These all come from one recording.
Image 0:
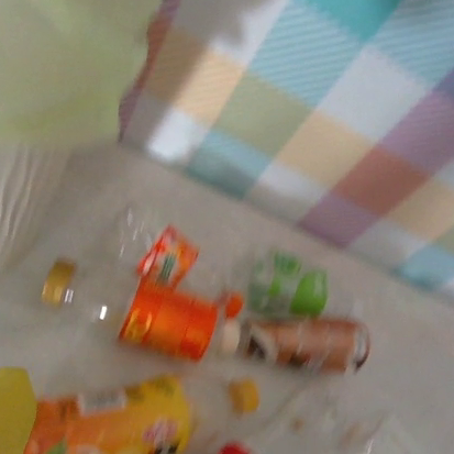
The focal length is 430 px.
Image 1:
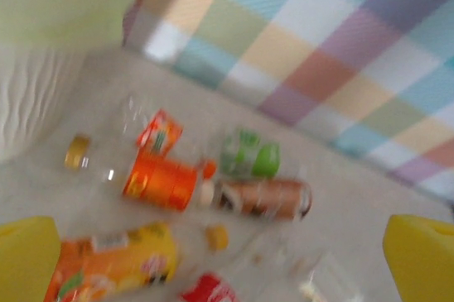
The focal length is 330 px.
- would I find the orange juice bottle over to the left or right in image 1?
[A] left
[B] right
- [A]
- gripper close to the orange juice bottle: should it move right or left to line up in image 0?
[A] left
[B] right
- [A]
